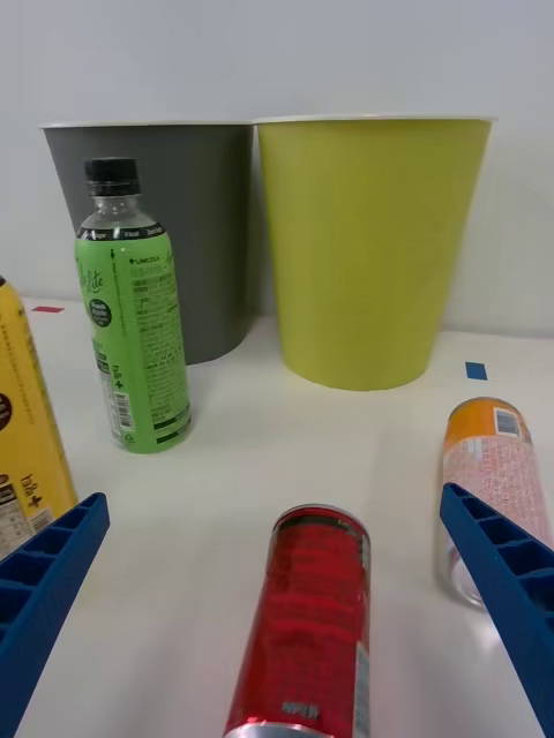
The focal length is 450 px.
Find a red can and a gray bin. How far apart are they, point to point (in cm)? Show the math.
Red can: pixel (308, 641), depth ≈ 16.7 cm
Gray bin: pixel (201, 186), depth ≈ 39.3 cm
Offset in the image plane ≈ 27.3 cm
Depth offset = 39.3 - 16.7 = 22.6 cm
Distance = sqrt(offset in the image plane^2 + depth offset^2) = sqrt(27.3^2 + 22.6^2) = 35.4 cm
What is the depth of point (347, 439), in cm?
36.1
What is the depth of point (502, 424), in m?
0.286
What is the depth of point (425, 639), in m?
0.219
